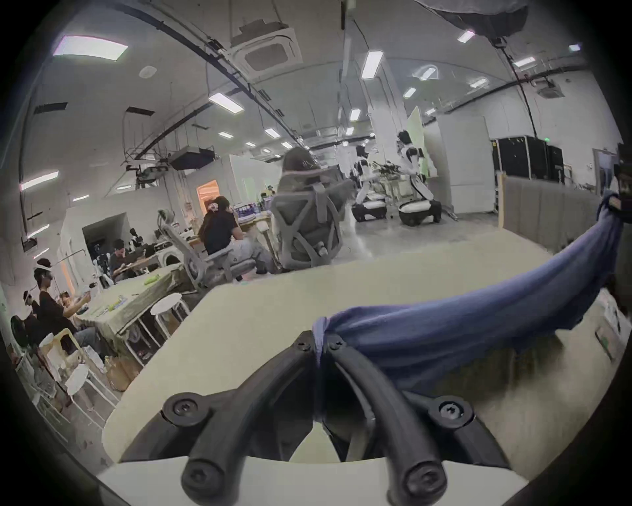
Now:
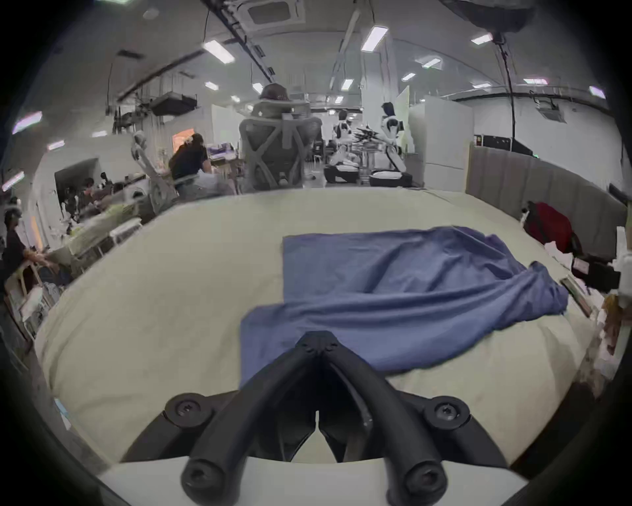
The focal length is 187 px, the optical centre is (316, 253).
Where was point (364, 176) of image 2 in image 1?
[392, 208]
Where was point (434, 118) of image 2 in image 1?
[449, 137]
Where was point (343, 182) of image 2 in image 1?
[373, 219]
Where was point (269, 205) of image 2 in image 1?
[320, 299]
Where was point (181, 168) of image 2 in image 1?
[212, 236]
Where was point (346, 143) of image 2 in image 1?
[369, 179]
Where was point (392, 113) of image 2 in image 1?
[408, 140]
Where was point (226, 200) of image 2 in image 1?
[270, 284]
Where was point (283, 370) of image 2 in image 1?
on the gripper
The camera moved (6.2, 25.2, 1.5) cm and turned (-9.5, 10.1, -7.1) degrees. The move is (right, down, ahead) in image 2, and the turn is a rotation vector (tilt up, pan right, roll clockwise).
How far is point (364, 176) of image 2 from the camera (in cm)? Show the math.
In image 1: (392, 208)
Lens distortion: small
Without the rotation = (392, 208) rotated by (9.5, -10.1, 7.1) degrees = (365, 185)
Shift in y = 185 − 176 = 9 px, too small to triangulate
Depth by eye ≈ 357.8 cm
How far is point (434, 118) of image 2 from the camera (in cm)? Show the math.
In image 1: (449, 137)
Lens distortion: too large to triangulate
Depth by eye ≈ 212.6 cm
